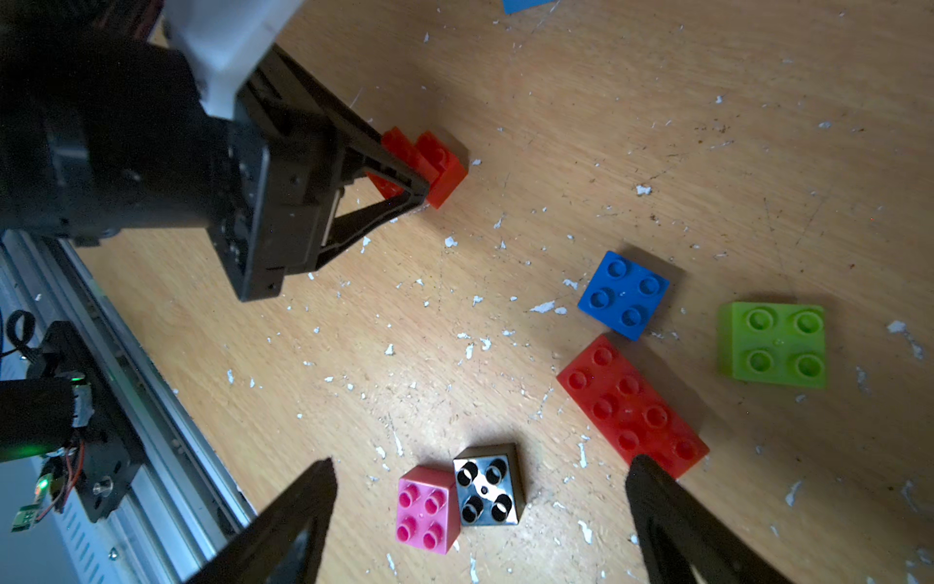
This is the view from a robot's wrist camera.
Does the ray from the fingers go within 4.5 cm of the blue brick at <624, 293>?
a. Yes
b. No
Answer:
b.
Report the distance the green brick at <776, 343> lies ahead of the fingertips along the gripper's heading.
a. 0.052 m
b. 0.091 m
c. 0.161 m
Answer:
a.
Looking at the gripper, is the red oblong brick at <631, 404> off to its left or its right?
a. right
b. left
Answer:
a.
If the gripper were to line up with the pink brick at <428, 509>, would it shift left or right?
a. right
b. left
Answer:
b.
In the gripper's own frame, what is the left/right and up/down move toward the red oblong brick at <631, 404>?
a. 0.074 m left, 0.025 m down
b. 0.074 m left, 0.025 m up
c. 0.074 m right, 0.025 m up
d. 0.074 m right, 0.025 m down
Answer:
d.
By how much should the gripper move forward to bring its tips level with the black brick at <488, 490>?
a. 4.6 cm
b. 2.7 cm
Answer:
a.
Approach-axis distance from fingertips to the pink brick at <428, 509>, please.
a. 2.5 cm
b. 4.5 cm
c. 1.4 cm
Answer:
b.
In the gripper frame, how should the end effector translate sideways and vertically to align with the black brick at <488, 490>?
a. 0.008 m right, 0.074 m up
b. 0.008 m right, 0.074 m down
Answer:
b.
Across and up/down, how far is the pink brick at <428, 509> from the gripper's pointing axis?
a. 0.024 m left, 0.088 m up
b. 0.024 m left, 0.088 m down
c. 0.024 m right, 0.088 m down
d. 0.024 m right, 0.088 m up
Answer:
b.
